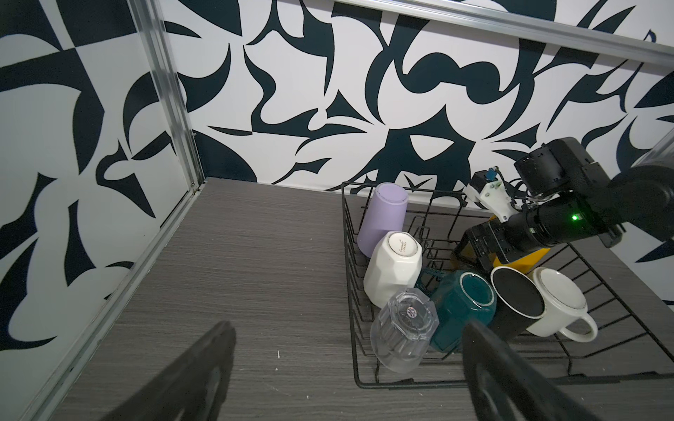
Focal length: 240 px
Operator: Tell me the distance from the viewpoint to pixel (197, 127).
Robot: 54.9 centimeters
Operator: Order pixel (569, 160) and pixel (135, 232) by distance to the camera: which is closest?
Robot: pixel (569, 160)
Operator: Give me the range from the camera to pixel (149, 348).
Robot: 31.8 centimeters
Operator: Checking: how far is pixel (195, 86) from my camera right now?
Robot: 50.0 centimeters
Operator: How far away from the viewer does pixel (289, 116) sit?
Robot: 54.4 centimeters
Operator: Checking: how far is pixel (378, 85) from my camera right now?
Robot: 51.8 centimeters
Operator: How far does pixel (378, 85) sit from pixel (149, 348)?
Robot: 58.1 centimeters
